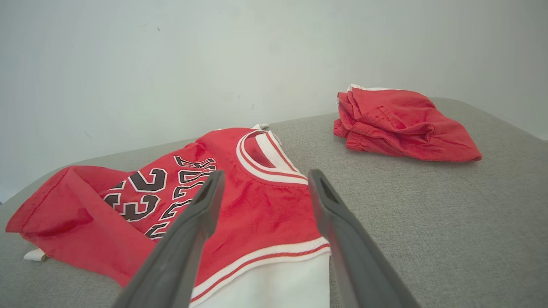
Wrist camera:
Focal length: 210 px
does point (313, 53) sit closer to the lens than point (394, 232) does no
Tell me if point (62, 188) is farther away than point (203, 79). no
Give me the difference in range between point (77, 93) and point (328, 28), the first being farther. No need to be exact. approximately 4 inches
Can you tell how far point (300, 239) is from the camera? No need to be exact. approximately 7 inches
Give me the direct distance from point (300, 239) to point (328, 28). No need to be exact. approximately 19 inches
